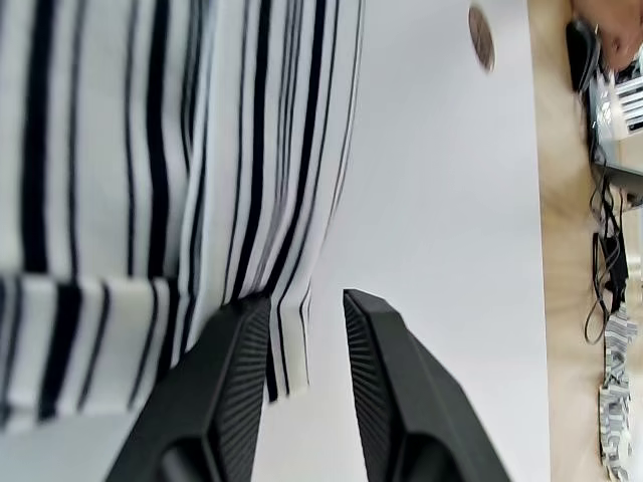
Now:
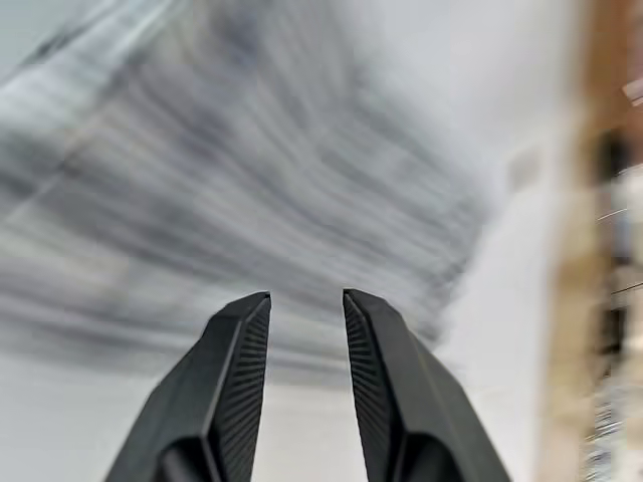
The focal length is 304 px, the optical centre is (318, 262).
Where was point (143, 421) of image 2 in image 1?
on the gripper
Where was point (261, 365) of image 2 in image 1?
on the gripper
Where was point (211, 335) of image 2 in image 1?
on the gripper
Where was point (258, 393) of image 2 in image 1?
on the gripper
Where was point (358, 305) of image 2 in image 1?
on the gripper
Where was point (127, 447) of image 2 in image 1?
on the gripper
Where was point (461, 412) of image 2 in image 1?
on the gripper
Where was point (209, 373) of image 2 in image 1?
on the gripper
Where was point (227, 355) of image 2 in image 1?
on the gripper
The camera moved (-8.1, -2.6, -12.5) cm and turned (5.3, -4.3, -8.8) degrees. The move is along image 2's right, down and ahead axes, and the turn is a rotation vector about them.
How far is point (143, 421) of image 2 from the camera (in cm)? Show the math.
Match in image 1: it moves with the camera, so can't triangulate
Depth ≈ 5.7 cm
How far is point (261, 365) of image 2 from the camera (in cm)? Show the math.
Match in image 1: it moves with the camera, so can't triangulate
Depth ≈ 8.5 cm
